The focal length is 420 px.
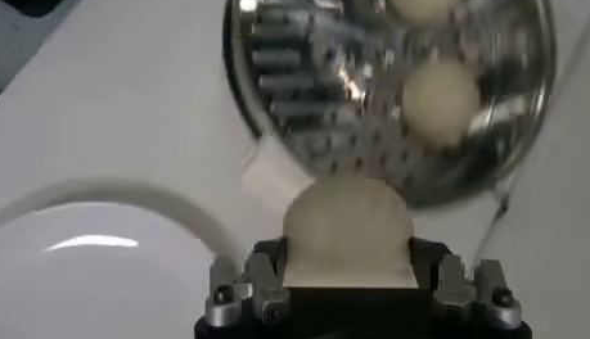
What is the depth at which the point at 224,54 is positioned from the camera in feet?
1.674

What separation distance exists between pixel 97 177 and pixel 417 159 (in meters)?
0.343

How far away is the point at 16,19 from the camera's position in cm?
92.5

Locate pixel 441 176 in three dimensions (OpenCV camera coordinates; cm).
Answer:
(13.3, 0.6, 37.3)

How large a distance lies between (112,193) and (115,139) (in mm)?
60

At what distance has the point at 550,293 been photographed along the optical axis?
1.528ft

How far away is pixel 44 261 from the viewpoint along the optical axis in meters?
0.462

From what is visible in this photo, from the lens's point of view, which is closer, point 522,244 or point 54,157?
point 54,157

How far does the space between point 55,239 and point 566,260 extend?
56.5 centimetres

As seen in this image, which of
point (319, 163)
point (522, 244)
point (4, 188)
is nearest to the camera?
point (319, 163)

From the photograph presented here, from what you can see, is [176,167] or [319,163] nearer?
[319,163]

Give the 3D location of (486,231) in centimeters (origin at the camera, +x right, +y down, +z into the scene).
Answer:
(27.8, 9.0, 59.4)

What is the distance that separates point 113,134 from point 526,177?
561 mm

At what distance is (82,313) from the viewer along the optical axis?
0.472m

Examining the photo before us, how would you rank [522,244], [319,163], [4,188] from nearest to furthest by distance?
1. [319,163]
2. [4,188]
3. [522,244]

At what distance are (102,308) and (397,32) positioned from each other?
42.5 cm

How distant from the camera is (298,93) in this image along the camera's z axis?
1.241ft

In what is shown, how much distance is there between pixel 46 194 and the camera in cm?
46.8

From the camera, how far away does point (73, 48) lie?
1.561 feet

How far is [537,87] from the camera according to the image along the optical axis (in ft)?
1.182

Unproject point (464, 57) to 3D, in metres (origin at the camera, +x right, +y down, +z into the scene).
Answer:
(0.169, -0.112, 0.401)

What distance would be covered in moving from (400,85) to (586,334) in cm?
31.5
